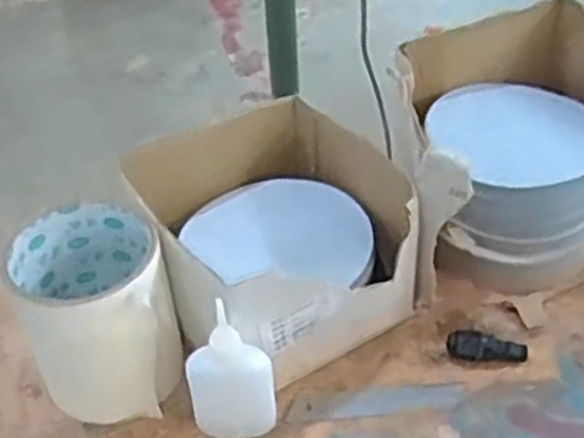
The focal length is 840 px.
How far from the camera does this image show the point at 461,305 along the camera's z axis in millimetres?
537

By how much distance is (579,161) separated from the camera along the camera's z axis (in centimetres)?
51.4

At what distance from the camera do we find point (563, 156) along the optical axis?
1.702ft

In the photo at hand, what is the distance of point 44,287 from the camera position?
0.49 metres

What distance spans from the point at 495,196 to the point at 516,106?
90mm

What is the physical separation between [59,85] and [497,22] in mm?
1272

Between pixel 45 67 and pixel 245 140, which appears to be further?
pixel 45 67

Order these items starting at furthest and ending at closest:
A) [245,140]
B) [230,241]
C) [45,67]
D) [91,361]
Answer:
[45,67] > [245,140] > [230,241] > [91,361]

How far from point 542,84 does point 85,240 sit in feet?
1.12

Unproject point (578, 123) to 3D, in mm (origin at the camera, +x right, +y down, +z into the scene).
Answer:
(183, -60, 548)

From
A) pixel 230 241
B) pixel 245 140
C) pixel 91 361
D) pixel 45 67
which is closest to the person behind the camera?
pixel 91 361

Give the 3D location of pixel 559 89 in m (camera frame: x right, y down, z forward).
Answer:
(0.190, -0.091, 0.613)

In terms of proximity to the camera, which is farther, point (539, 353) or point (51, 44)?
point (51, 44)

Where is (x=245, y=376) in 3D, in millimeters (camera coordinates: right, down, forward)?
(-25, 84, 437)

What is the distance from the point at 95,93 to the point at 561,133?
4.105ft

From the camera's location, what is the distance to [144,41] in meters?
2.05

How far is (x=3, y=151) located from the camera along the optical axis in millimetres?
1563

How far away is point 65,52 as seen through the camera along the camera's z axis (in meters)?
1.80

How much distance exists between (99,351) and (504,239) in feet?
0.83

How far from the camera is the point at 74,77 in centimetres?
172.1

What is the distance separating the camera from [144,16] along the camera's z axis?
204.1cm

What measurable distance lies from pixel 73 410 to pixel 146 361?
0.07 m
